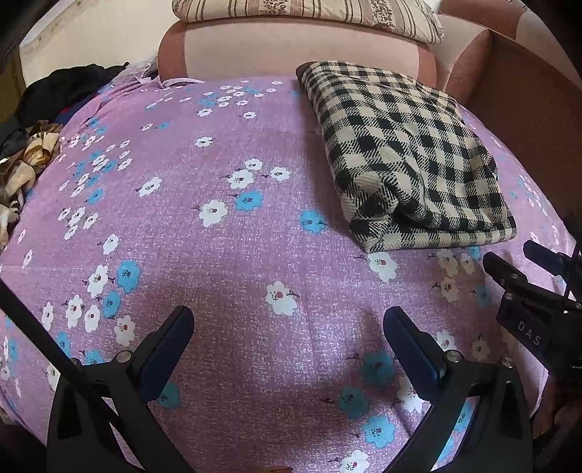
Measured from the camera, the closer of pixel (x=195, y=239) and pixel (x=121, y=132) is pixel (x=195, y=239).
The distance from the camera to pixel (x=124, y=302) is 0.121 m.
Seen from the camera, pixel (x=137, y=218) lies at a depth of 0.162 m.
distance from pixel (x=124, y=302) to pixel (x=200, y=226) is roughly 0.082 m
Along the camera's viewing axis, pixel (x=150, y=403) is 0.086 m out.
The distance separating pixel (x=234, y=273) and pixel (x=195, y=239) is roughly 0.042 m.
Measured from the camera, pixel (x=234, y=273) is 0.140 m away.
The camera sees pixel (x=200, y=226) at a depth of 0.161 m.
